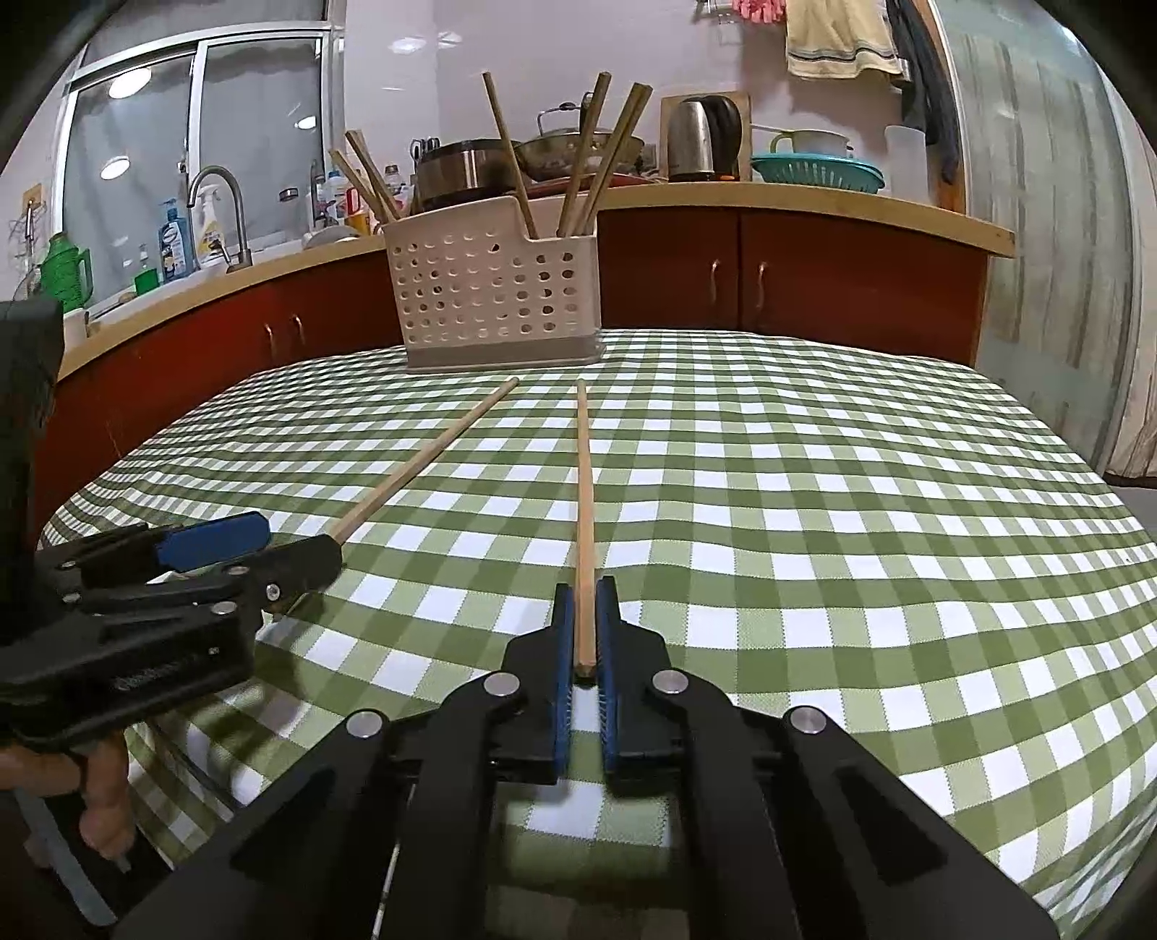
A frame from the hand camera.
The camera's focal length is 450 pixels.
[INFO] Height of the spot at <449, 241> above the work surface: 115 millimetres
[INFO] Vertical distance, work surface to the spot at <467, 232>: 120 millimetres
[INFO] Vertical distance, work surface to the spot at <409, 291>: 78 millimetres
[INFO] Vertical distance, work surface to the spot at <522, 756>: 30 millimetres
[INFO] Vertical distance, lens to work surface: 102 millimetres
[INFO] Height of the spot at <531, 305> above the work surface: 53 millimetres
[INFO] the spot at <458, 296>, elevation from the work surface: 67 millimetres
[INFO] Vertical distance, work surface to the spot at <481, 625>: 0 millimetres
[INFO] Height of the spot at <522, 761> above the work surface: 30 millimetres
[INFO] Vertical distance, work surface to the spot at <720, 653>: 0 millimetres
